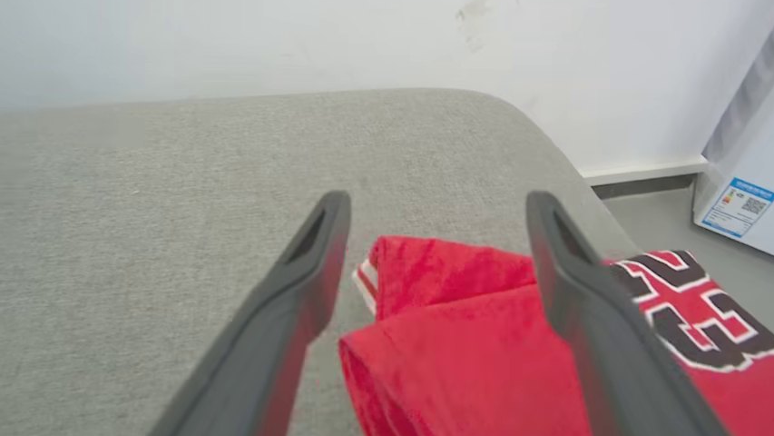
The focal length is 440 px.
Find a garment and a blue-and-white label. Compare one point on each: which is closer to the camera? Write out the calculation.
Garment: at (457, 366), depth ≈ 16.1 cm
Blue-and-white label: at (744, 203), depth ≈ 75.0 cm
Comparison: 16.1 < 75.0
Answer: garment
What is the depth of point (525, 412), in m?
0.15
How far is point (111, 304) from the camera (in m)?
0.20
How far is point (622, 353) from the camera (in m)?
0.07
